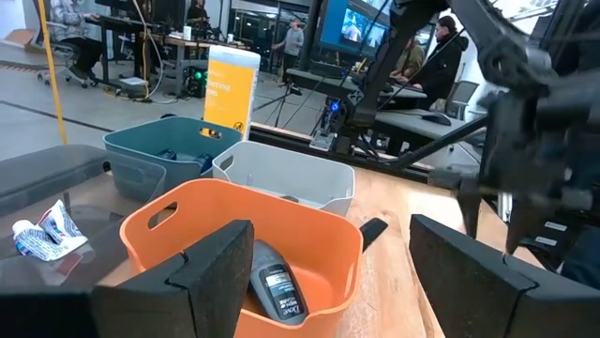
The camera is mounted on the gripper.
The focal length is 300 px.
Could you estimate how far the orange bin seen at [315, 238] is from the camera? (in cm)
34.9 cm
vertical distance from gripper axis to the orange bin (tool frame)? (in cm)
down by 13.6 cm
